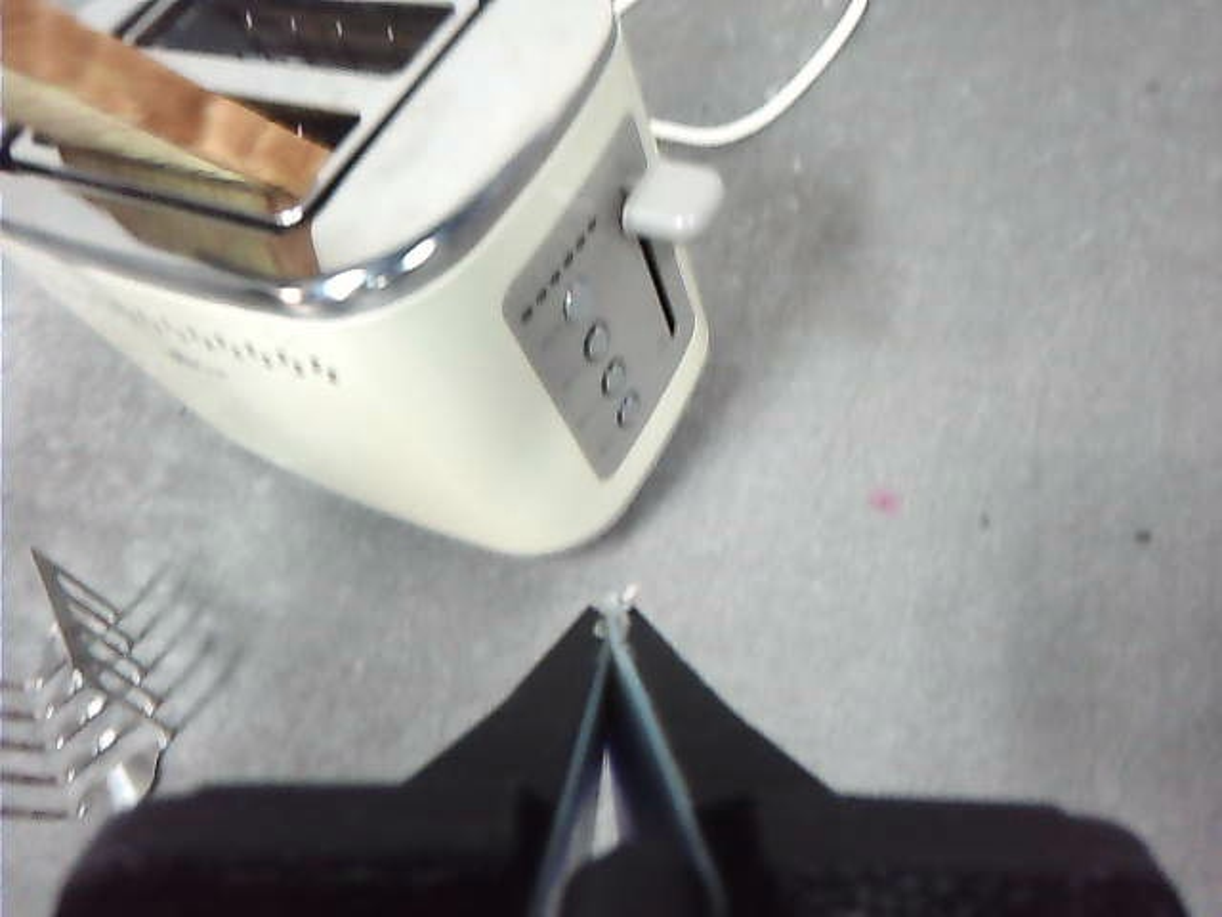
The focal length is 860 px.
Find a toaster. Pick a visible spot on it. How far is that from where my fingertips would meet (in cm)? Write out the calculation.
Where the fingertips would meet: at (625, 622), depth ≈ 13.4 cm
Toaster: at (455, 333), depth ≈ 24.2 cm
Forward = object depth − fingertip depth = 24.2 − 13.4 = 10.8 cm
Right of the fingertips ≈ -4.8 cm
Down from the fingertips ≈ -6.0 cm
Straight-line distance = √(forward² + right² + down²) = √(10.8² + (-4.8)² + (-6.0)²) = 13.3 cm
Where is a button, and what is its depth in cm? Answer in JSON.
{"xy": [596, 339], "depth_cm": 29.1}
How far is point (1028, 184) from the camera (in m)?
0.41
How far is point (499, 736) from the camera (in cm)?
8.9
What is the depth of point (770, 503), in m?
0.36
